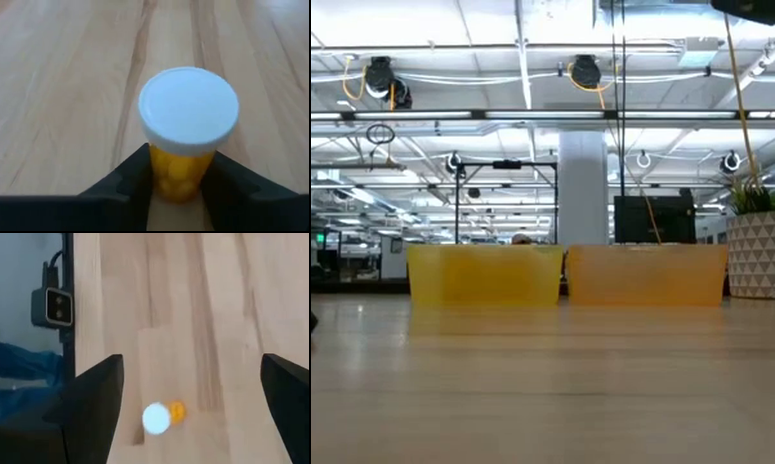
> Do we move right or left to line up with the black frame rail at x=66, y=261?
The answer is left.
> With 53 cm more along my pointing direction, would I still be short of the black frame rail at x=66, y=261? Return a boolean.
false
